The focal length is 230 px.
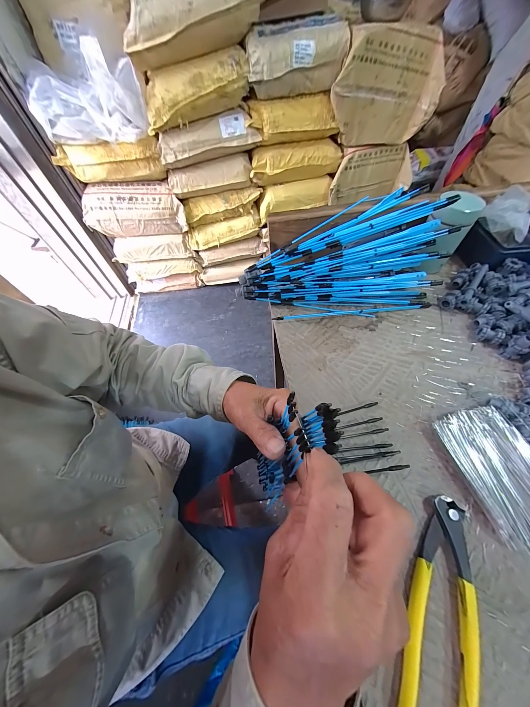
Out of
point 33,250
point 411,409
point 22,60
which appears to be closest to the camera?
point 411,409

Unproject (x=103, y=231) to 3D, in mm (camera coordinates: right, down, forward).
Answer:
(-806, -610, 1174)

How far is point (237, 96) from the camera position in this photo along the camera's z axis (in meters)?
0.904

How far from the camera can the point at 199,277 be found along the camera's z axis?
1.456 metres

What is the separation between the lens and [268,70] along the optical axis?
0.844 m

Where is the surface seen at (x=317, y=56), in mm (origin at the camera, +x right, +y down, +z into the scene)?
(186, -1058, 837)

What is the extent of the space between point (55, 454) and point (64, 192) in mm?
1333

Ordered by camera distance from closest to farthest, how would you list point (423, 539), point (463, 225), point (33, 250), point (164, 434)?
point (423, 539)
point (463, 225)
point (164, 434)
point (33, 250)

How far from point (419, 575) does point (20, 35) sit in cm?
185.3

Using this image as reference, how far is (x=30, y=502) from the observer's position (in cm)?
16.0

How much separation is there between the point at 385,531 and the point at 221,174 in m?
1.350

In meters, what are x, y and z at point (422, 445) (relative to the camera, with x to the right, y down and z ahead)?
(0.188, 0.109, 0.280)

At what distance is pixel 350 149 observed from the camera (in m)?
1.052

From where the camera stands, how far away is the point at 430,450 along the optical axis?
276 mm

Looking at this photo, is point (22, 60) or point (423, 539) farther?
point (22, 60)

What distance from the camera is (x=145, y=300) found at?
148.2 centimetres

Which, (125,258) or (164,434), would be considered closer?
(164,434)

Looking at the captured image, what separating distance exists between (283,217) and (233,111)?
951 mm

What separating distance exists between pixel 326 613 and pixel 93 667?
0.184 metres

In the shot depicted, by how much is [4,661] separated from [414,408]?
39.2 centimetres

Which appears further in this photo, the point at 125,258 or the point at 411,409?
the point at 125,258

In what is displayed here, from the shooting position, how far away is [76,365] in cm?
23.2

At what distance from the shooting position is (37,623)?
0.480 feet
